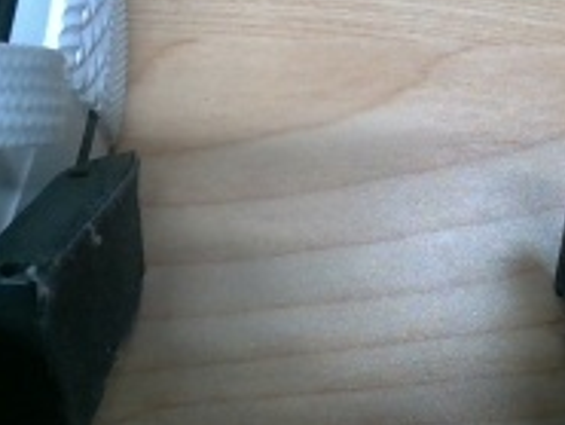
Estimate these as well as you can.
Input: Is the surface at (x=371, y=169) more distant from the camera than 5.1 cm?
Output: Yes
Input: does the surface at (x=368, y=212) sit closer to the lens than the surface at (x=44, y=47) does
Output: No
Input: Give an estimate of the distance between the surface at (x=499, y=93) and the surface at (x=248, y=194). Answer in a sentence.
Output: The segment joining the surface at (x=499, y=93) and the surface at (x=248, y=194) has a length of 5.1 cm.
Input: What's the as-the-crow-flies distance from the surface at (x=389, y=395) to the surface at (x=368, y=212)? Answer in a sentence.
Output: distance from the surface at (x=389, y=395) to the surface at (x=368, y=212) is roughly 3.0 cm
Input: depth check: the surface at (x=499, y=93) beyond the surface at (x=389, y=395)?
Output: Yes
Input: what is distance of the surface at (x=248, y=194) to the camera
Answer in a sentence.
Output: Relative to the camera, the surface at (x=248, y=194) sits at a depth of 11.6 cm.
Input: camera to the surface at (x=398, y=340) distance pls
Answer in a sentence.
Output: The surface at (x=398, y=340) appears at a camera distance of 10.6 cm.
